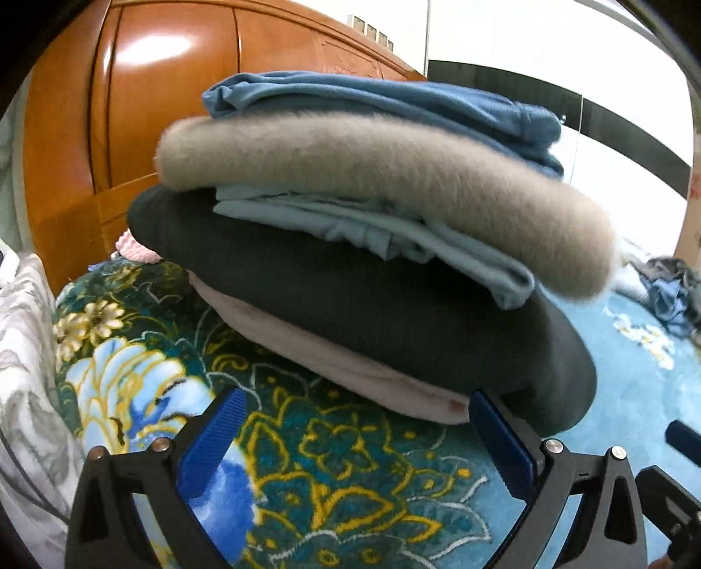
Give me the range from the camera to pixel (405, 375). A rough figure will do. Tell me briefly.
It's about 135 millimetres away.

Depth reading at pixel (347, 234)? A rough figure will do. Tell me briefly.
The camera is 140 millimetres from pixel (347, 234).

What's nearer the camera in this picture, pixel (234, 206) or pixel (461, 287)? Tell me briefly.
Pixel (461, 287) is closest.

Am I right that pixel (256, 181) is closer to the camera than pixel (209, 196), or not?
Yes.

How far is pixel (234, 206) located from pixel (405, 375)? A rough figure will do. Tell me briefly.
Around 149 millimetres.

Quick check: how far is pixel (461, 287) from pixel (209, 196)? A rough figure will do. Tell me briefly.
It comes to 183 millimetres.

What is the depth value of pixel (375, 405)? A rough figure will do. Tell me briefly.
Looks like 165 millimetres.

